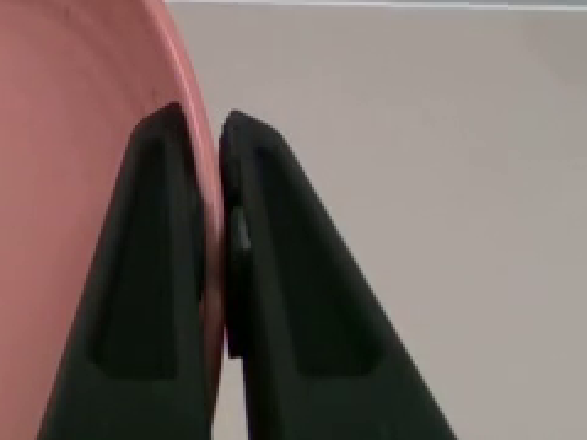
Report the depth value at the spot at pixel <399, 62>. Answer in metres. Format: JSON
Answer:
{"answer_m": 0.668}
Is the spot at pixel <74, 251> at a shallower depth than the spot at pixel <283, 234>? Format: JSON
Answer:
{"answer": false}
Find the depth of the spot at pixel <379, 264>. Answer in metres. Format: JSON
Answer:
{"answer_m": 0.497}
Could you check which is nearer to the camera, the spot at pixel <512, 372> or the spot at pixel <214, 165>? Format: JSON
Answer:
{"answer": "spot at pixel <214, 165>"}
Length of the straight line joining the spot at pixel <214, 165> and the spot at pixel <77, 170>? Answer in metres. Format: JSON
Answer:
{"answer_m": 0.043}
